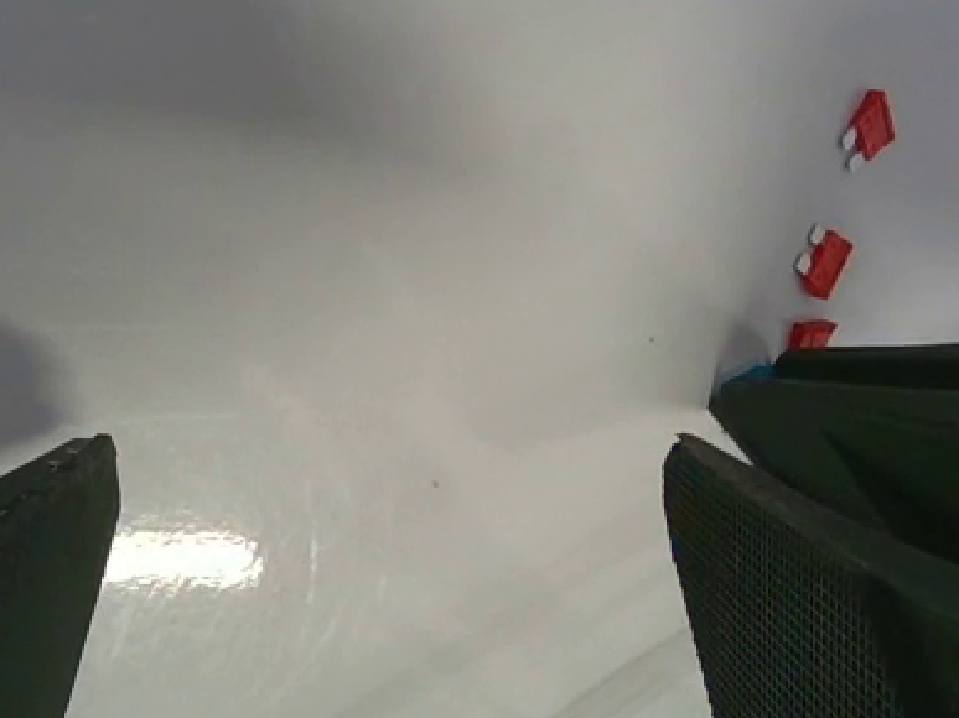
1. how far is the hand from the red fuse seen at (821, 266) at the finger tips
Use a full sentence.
From the fingertips, the distance to the red fuse seen at (821, 266) comes to 197 mm.
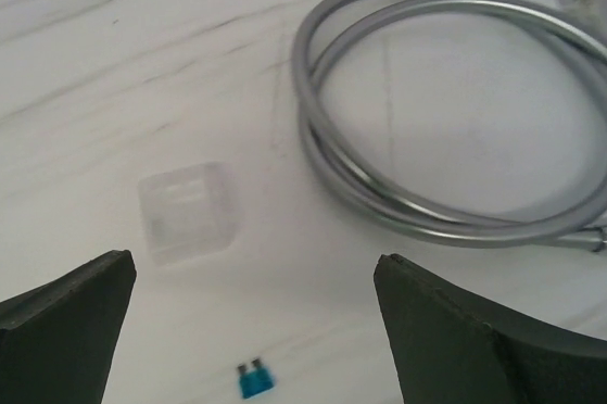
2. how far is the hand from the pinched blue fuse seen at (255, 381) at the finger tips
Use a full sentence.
From the fingertips, the distance to the pinched blue fuse seen at (255, 381) comes to 129 mm.
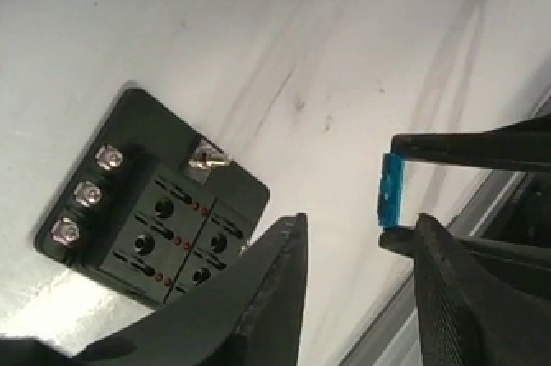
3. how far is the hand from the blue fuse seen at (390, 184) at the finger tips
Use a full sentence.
From the fingertips, the distance to the blue fuse seen at (390, 184) comes to 21 mm.
